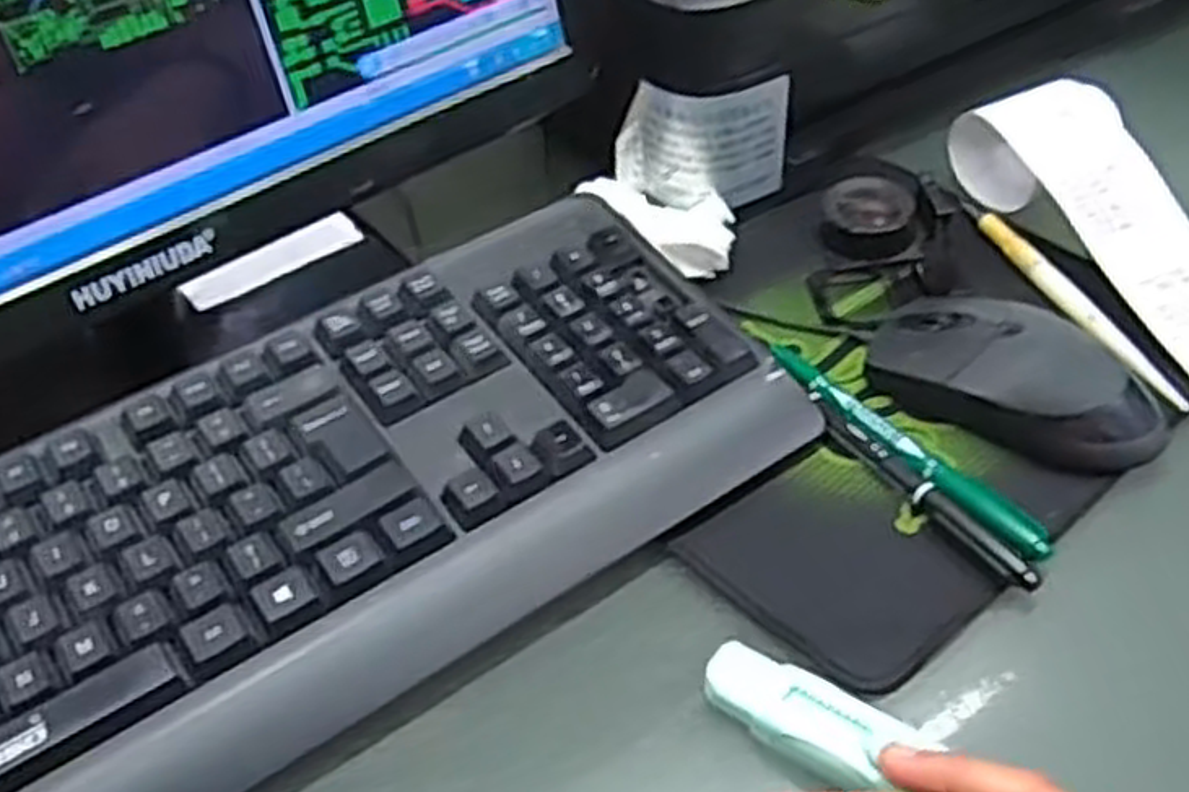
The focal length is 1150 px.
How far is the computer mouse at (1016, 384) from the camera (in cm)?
44.9
